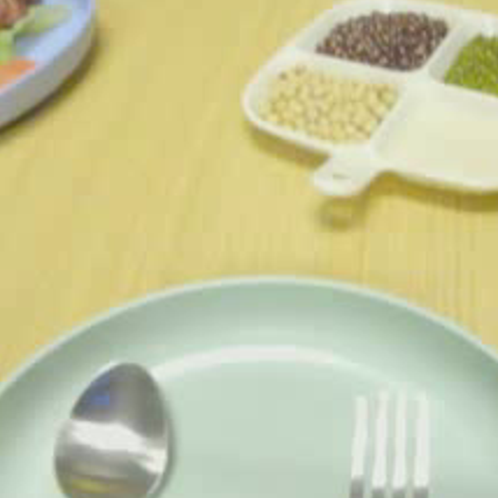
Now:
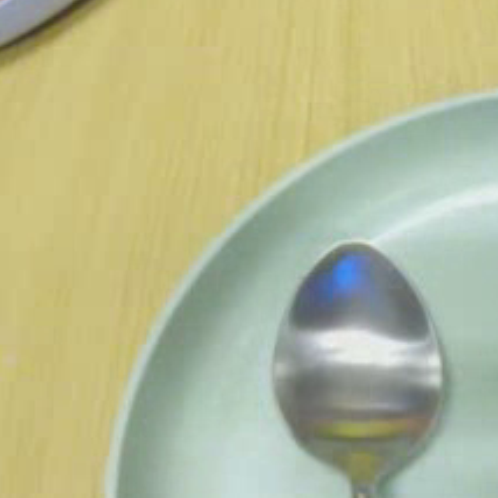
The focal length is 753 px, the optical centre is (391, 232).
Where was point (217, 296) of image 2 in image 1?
[38, 390]
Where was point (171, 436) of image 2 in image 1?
out of view
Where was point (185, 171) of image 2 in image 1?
[35, 296]
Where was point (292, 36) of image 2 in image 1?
[144, 200]
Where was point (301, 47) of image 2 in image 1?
[147, 212]
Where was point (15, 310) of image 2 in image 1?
out of view
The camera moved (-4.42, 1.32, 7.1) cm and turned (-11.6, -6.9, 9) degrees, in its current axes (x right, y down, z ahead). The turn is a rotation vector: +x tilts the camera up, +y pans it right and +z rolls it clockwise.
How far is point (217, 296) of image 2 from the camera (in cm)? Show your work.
Match in image 1: (38, 390)
Lens distortion: too large to triangulate
Depth by eye: about 17.3 cm
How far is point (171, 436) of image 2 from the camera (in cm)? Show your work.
Match in image 1: out of view, so can't triangulate
Depth by eye: about 15.7 cm
